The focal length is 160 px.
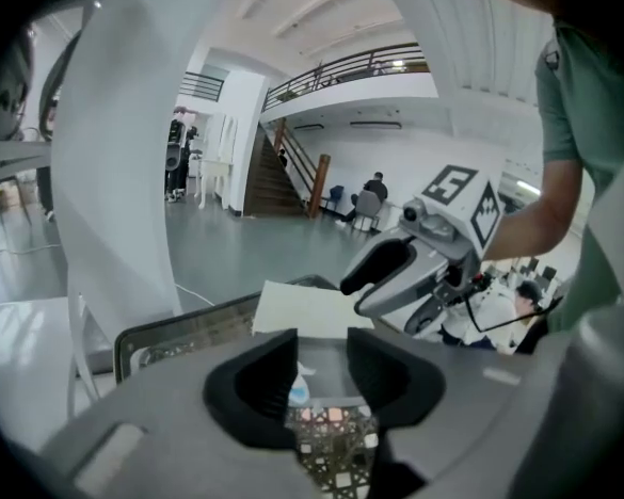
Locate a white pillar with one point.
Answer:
(116,161)

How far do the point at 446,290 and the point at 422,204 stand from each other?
0.100 metres

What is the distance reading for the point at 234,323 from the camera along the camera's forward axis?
0.428m

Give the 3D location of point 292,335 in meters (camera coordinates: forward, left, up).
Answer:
(0.096, 0.013, -0.055)

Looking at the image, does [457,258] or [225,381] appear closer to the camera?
[225,381]

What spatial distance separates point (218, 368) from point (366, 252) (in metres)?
0.173

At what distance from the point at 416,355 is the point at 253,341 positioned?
87 millimetres

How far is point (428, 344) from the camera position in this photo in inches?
2.58

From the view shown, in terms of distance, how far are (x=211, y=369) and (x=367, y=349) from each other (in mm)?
82

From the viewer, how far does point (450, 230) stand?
4.97 inches

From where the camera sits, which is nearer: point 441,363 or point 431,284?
point 441,363

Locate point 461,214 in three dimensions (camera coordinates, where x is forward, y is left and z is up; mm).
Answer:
(112, -134, 32)

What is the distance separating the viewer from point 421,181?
7.896 feet

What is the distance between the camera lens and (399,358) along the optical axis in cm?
6.1

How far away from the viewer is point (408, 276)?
0.126m

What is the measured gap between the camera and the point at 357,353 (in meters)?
0.091

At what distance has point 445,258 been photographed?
0.398 ft
